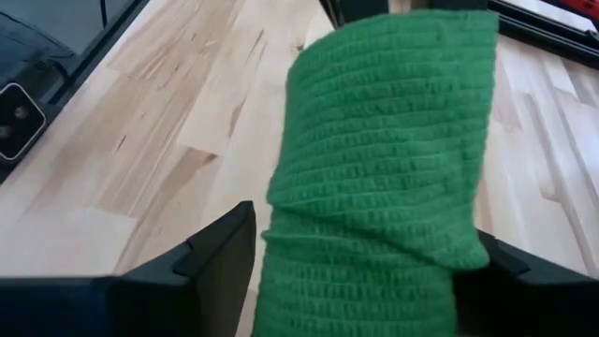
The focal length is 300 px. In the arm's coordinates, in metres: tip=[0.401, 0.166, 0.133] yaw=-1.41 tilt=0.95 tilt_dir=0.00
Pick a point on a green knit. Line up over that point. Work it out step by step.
Green knit: at (384, 159)
Where the gripper would land: (327, 218)
Gap right in the picture ≈ -0.003 m
Gap up in the picture ≈ -0.009 m (as if seen from straight overhead; perspective puts the point's pixel above the landing spot)
Picture right, in the arm's axes = (cos(yaw), sin(yaw)) = (cos(-1.41), sin(-1.41)) = (0.160, -0.987)
Picture up, in the arm's axes = (-sin(yaw), cos(yaw)) = (0.987, 0.160)
Move = gap right * picture right + gap up * picture up = -0.003 * (0.160, -0.987) + (-0.009) * (0.987, 0.160) = (-0.009, 0.002) m
Target = tip + move = (0.401, 0.166) + (-0.009, 0.002) = (0.392, 0.168) m
Distance to move = sqrt((-0.009)^2 + 0.002^2) = 0.009 m
Lined up before moving (within 0.02 m)? 0.009 < 0.02, so yes
